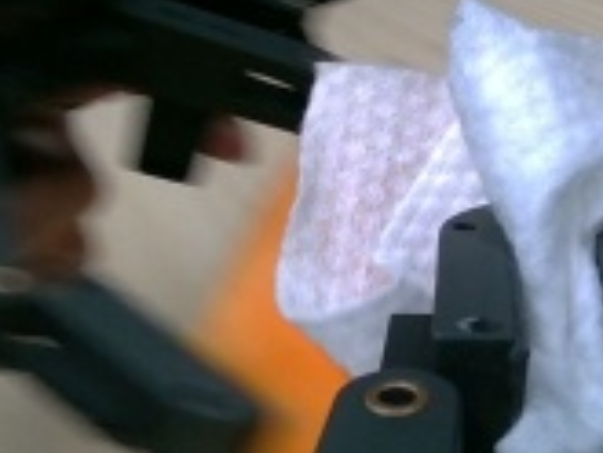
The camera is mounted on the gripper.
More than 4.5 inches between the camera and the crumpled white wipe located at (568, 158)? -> no
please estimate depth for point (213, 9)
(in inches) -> about 8.1 inches
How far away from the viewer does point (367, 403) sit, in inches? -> about 2.7 inches
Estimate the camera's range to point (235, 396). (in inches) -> about 5.1 inches
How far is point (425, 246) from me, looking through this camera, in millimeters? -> about 110 millimeters
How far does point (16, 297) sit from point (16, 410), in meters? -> about 0.191 meters
